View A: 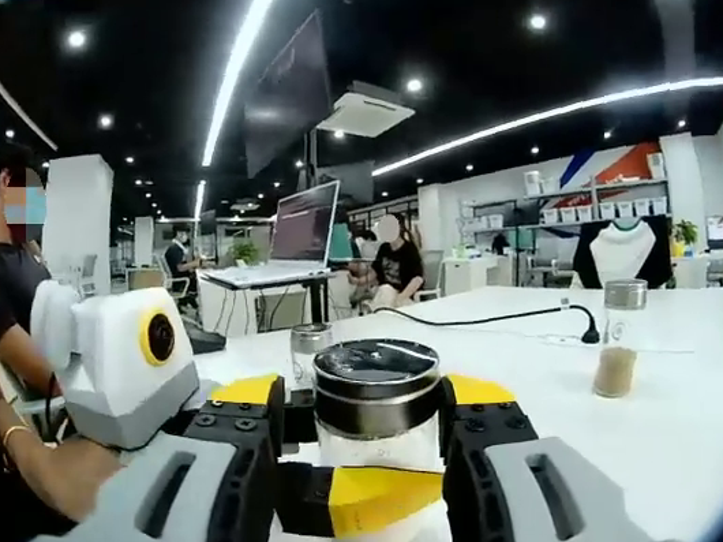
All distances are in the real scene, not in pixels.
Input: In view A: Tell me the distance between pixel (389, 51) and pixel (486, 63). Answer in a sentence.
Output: The real-world distance between pixel (389, 51) and pixel (486, 63) is approximately 1.13 m.
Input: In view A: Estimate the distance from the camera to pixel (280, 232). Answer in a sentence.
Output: The image puts pixel (280, 232) at a depth of 0.95 m.
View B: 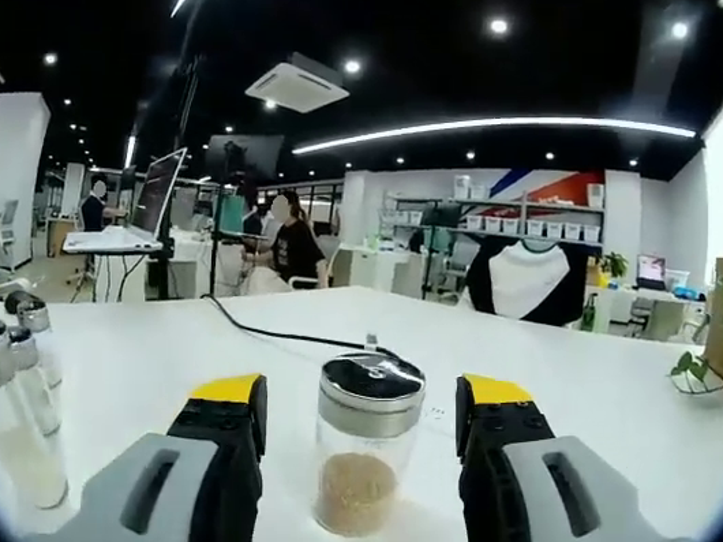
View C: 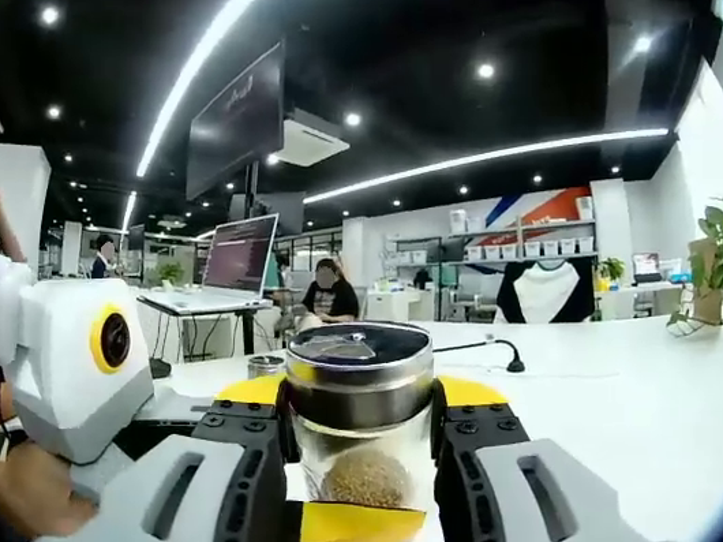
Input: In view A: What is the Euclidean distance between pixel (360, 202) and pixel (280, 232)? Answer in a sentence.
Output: Pixel (360, 202) and pixel (280, 232) sit about 1.21 m from each other.
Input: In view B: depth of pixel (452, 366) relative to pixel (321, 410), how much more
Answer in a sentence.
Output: Compared with pixel (321, 410), pixel (452, 366) is farther from the lens by 0.30 m.
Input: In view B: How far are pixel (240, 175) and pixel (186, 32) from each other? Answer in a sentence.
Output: The distance from pixel (240, 175) to pixel (186, 32) is 1.52 m.
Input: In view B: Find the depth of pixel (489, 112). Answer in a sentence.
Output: The range from the camera to pixel (489, 112) is 3.36 m.
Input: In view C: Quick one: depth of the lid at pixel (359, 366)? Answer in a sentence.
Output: The camera sees the lid at pixel (359, 366) at a depth of 0.08 m.
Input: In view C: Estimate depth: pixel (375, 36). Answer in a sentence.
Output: From where the picture was taken, pixel (375, 36) is about 1.90 m away.
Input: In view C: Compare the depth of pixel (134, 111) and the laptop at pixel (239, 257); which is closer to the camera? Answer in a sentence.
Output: Of pixel (134, 111) and the laptop at pixel (239, 257), the shallower in depth is the laptop at pixel (239, 257).
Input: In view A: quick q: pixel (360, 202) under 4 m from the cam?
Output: Yes
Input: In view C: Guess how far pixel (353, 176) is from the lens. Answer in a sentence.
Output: Pixel (353, 176) appears at a camera distance of 4.97 m.
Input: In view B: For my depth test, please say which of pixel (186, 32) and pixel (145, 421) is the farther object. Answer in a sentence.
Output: Given pixel (186, 32) and pixel (145, 421), the farther one from the lens is pixel (186, 32).
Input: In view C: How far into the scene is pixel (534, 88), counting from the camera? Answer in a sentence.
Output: Pixel (534, 88) appears at a camera distance of 2.30 m.
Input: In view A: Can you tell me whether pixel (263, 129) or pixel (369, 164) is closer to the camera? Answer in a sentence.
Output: From the camera's viewpoint, the closer of pixel (263, 129) and pixel (369, 164) is pixel (263, 129).
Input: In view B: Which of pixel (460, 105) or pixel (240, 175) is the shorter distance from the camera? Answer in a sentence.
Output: Of the two, pixel (460, 105) and pixel (240, 175), the one nearest the camera is pixel (240, 175).
